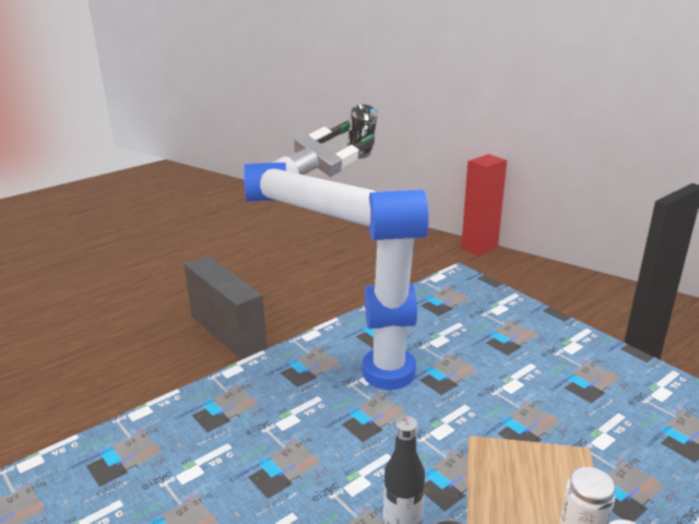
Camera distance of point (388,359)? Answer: I'd say 1.36 m.
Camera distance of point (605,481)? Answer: I'd say 1.01 m.
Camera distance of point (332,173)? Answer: I'd say 1.57 m.
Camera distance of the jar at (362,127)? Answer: I'd say 1.63 m.
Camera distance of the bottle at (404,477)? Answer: I'd say 0.96 m.
